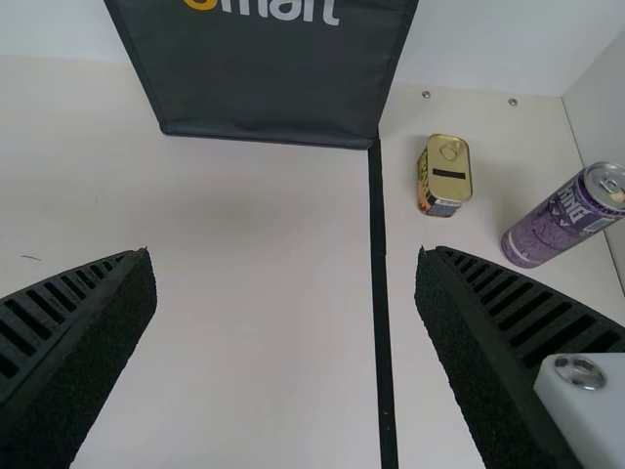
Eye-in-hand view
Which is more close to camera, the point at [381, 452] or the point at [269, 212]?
point at [381, 452]
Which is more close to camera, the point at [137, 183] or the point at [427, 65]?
point at [137, 183]
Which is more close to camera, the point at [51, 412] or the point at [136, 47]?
point at [51, 412]
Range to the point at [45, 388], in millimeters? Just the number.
66
